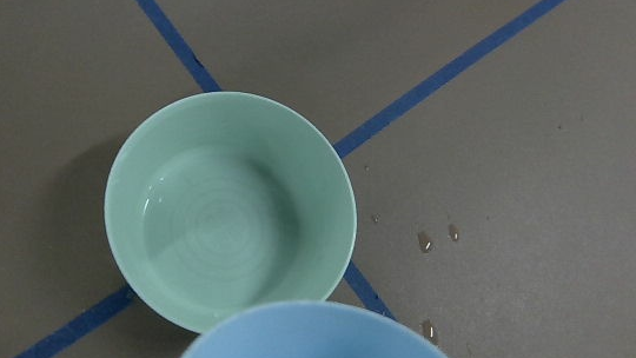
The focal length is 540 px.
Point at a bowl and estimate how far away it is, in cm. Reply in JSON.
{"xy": [231, 207], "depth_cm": 29.6}
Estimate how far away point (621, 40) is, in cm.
39.9
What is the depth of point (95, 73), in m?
0.312
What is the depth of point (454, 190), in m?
0.331
